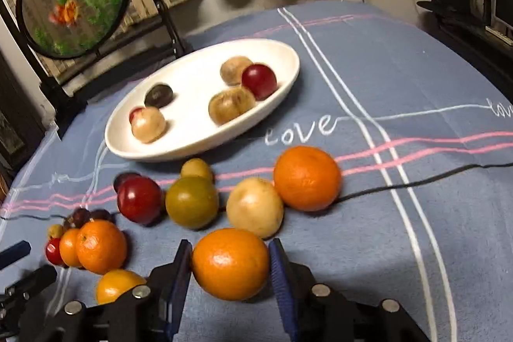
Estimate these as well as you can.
(1) How far apart are the tangerine at (307, 176) and the plate at (193, 76) in real space, point to point (inches)?
Solution: roughly 11.2 inches
(2) Please work out how wide the tangerine at (307, 176) is. Give it in inches.
Solution: roughly 1.7 inches
(3) Work out how far the tan fruit at (253, 204) is from the camera's viewpoint. Give it in inches.
Solution: roughly 5.5 inches
